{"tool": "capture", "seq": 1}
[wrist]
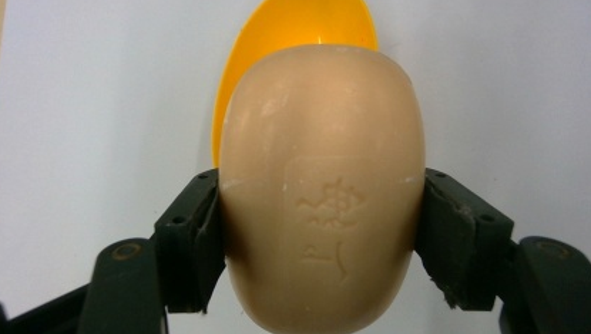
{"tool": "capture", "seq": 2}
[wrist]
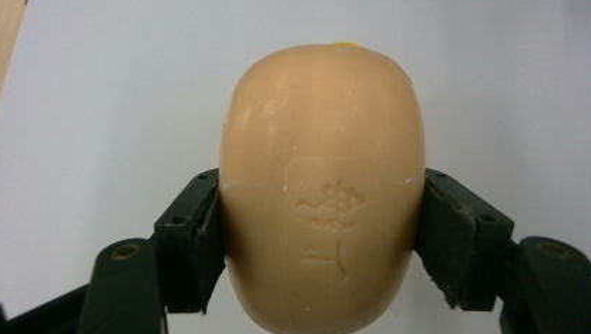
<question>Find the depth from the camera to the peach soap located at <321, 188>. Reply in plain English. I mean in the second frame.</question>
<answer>Looks like 0.073m.</answer>
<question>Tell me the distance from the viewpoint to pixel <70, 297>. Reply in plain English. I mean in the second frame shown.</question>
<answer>Its depth is about 0.062m.</answer>
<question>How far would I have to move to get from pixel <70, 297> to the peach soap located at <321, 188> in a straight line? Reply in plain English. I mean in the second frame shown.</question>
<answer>They're about 0.057m apart.</answer>
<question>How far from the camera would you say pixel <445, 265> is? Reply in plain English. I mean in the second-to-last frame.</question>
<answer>About 0.077m.</answer>
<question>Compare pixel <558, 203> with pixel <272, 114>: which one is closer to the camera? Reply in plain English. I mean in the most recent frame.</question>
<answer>Pixel <272, 114> is nearer the lens.</answer>
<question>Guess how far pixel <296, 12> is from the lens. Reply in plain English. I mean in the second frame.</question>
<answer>Depth: 0.226m.</answer>
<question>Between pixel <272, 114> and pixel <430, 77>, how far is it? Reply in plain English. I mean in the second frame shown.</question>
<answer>roughly 0.164m</answer>
